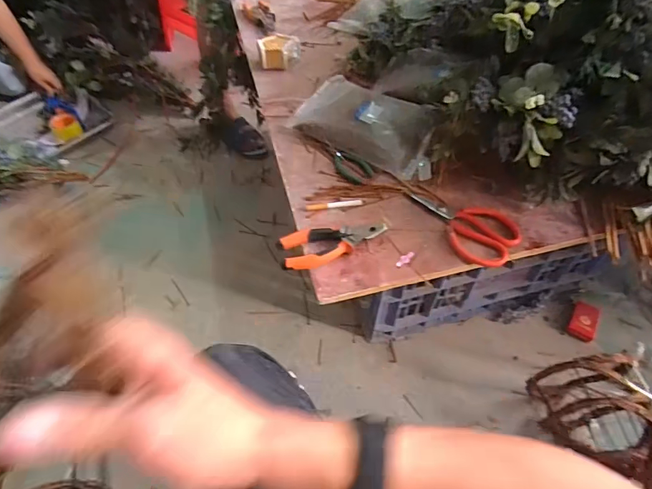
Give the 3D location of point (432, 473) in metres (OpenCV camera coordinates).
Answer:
(0.066, 0.143, 0.264)

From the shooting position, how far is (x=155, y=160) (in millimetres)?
1310

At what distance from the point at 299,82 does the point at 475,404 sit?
76.8cm

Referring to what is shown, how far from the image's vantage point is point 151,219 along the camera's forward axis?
119.2cm

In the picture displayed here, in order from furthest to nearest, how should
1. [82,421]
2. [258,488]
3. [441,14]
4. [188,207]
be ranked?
[188,207] > [441,14] > [258,488] > [82,421]

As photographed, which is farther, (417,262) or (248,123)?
(248,123)

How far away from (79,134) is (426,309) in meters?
1.211

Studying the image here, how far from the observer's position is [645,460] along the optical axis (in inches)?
26.33

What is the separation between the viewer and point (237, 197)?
125.6cm

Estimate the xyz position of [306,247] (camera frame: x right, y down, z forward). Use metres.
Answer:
(-0.028, 0.005, 0.605)

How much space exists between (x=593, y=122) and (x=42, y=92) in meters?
1.598

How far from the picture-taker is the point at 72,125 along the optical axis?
136.3 centimetres

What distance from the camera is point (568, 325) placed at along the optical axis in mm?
1022

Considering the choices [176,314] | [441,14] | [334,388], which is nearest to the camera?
[441,14]

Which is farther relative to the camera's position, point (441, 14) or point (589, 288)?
point (589, 288)

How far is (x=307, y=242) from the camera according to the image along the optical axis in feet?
1.981

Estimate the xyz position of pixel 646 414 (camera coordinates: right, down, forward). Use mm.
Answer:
(550, 292, 727)

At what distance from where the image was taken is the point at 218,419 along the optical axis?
0.234 metres

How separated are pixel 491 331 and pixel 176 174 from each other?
0.995 metres

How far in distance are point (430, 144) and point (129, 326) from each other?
0.593m

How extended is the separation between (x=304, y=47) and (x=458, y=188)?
0.488 m

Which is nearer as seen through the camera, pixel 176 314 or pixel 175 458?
pixel 175 458

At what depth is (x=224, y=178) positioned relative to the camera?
130.9cm
